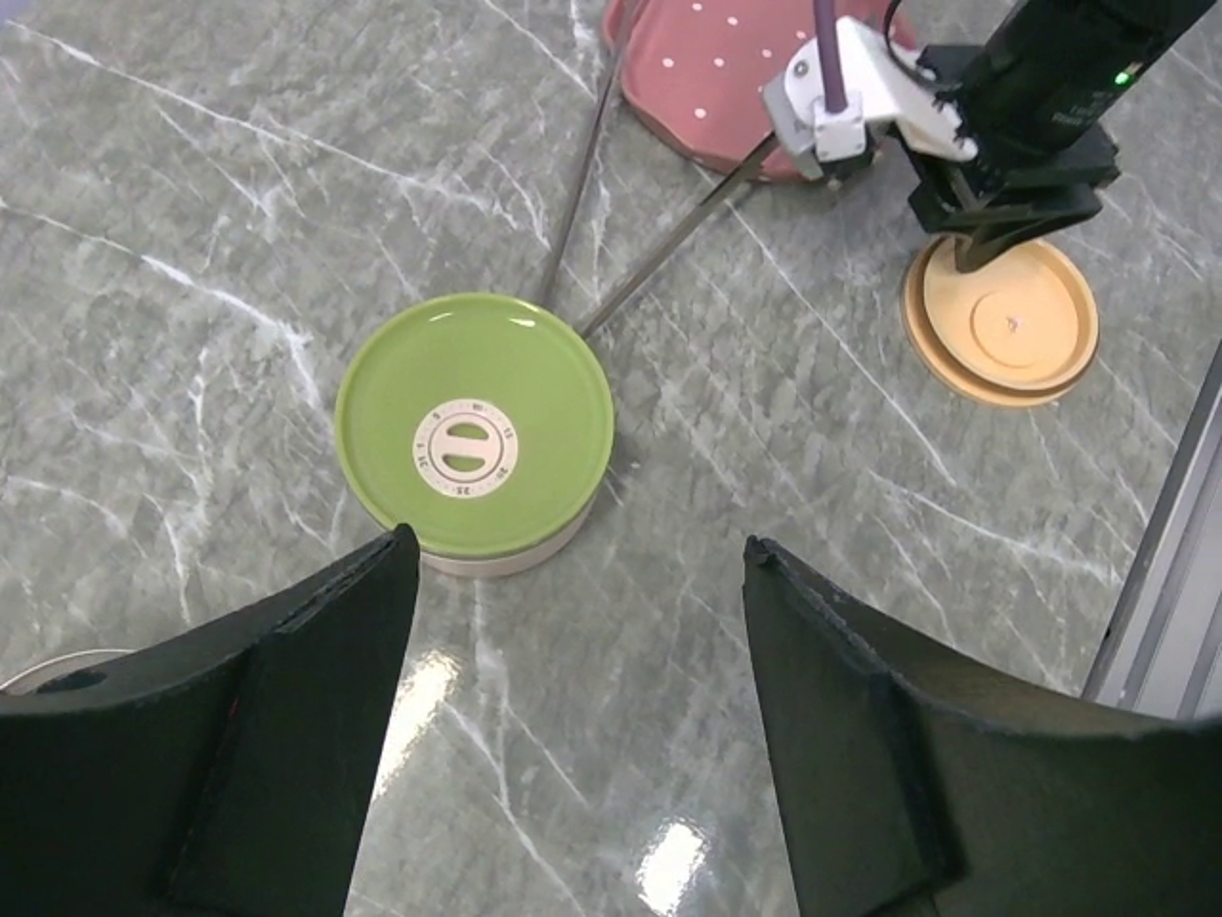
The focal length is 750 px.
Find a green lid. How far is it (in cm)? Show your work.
Pixel: (472, 409)
Edges: (359, 352), (590, 496)
Span in pixels = sqrt((590 - 359)**2 + (496 - 352)**2) = 272 px
Actual span ~ 11.4 cm
Distance = focal length * actual span / span in pixels = 750 * 11.4 / 272 = 31.4 cm
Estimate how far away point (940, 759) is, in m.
0.06
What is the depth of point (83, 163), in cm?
40.9
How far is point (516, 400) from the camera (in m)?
0.32
